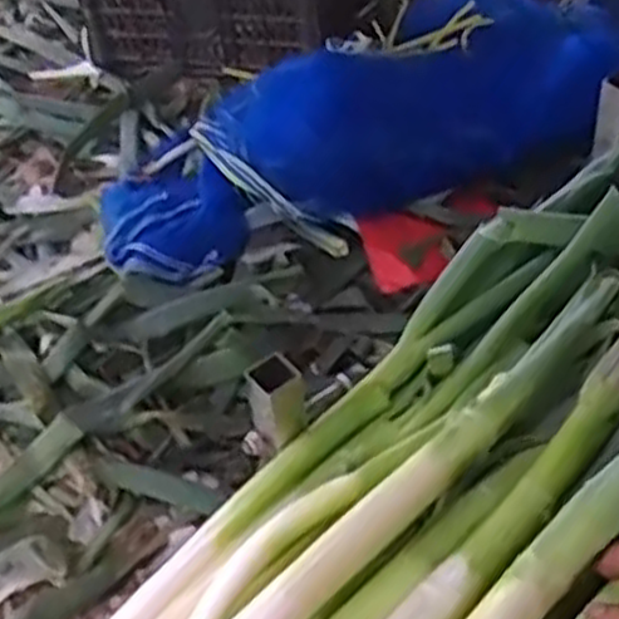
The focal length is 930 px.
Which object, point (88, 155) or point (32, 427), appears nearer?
point (32, 427)

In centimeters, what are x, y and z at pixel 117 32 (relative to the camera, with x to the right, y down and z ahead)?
(-34.3, -49.5, 164.8)

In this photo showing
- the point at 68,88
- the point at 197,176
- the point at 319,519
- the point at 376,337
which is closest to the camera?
the point at 319,519

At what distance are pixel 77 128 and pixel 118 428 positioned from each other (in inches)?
26.52

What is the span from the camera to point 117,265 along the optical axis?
3.898 ft

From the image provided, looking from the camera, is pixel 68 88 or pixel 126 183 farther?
pixel 68 88

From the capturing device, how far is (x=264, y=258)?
1205mm

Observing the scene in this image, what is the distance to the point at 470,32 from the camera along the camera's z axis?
147.6cm

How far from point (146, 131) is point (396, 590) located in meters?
1.12

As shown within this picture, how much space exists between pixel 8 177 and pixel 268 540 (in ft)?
3.54

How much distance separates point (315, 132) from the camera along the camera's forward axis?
1440 mm

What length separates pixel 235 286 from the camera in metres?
1.19

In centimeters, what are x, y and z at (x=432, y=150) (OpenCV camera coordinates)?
(19.8, -25.6, 148.0)

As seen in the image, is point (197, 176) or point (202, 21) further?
point (202, 21)

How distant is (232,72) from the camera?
1622 millimetres

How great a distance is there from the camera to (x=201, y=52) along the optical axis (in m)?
1.63

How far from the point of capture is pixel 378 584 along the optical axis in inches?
20.96

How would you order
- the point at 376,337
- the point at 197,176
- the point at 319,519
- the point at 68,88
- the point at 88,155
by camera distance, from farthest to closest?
the point at 68,88 > the point at 88,155 > the point at 197,176 > the point at 376,337 > the point at 319,519

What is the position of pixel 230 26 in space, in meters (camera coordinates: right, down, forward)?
(-0.137, -0.487, 1.585)

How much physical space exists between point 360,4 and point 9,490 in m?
1.14

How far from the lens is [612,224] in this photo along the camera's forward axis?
58.1 cm

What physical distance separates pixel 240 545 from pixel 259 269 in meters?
0.67

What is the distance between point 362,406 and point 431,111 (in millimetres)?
973
